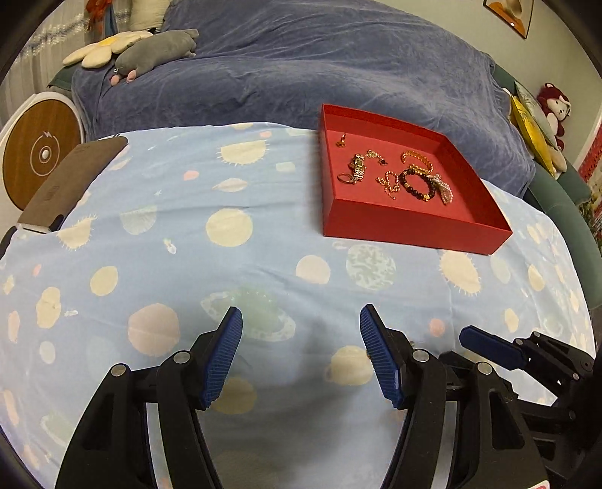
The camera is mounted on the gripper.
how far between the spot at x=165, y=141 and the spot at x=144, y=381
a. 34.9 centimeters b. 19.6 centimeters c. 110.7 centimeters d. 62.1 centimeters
a
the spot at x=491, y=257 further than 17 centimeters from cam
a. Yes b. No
a
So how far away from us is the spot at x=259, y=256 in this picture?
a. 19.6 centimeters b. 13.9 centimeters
a
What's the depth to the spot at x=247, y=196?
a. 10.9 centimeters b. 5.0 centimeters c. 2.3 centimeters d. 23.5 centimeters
d
